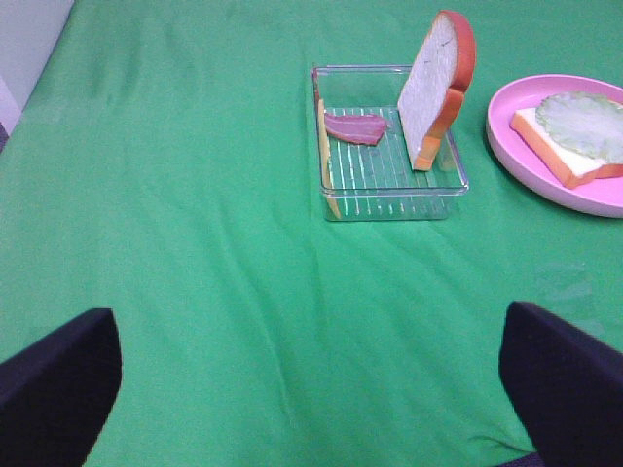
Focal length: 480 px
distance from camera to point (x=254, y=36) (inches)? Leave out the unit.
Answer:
26.2
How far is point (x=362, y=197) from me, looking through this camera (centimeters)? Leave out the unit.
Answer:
43.4
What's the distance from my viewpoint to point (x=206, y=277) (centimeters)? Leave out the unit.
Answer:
41.2
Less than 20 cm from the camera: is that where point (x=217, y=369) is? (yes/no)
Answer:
no
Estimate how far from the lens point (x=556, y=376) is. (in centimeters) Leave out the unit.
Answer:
9.9
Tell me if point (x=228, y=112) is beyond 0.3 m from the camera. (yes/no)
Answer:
yes
